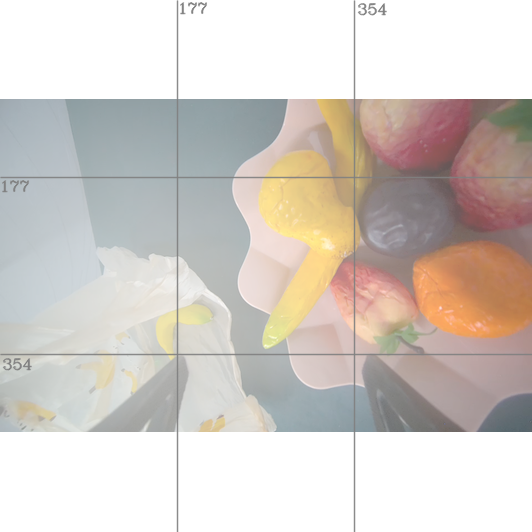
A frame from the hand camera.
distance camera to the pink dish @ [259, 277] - 194mm
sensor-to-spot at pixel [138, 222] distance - 405mm
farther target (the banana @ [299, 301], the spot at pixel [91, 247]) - the spot at pixel [91, 247]
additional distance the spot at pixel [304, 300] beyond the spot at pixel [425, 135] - 53mm
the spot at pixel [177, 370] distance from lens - 90mm
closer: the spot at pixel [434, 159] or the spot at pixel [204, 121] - the spot at pixel [434, 159]
